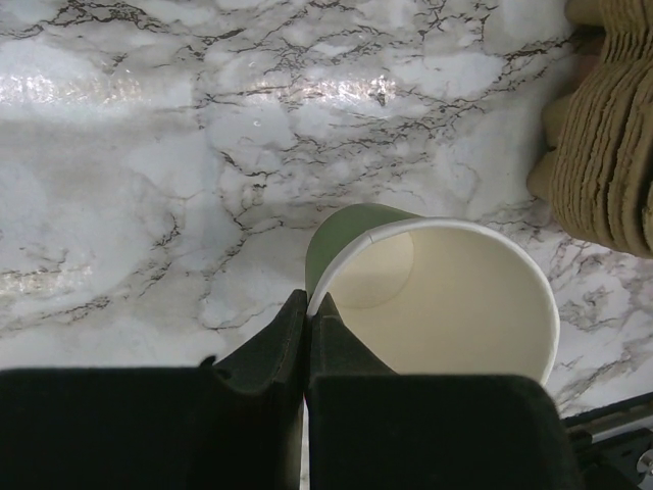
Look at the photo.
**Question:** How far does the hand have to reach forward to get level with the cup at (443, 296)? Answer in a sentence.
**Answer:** Only counting the approach direction, the cup at (443, 296) is forward of the fingertip plane by 0.023 m.

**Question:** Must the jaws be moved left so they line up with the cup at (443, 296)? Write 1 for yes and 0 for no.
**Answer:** 0

